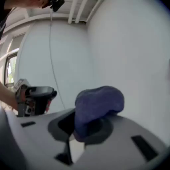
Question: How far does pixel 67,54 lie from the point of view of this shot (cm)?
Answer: roughly 74.4 centimeters

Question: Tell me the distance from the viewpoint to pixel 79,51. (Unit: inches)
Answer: roughly 32.2 inches

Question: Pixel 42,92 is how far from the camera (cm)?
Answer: roughly 12.3 centimeters

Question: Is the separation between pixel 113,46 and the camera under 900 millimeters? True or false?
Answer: true

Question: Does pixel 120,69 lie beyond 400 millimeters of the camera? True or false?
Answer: true

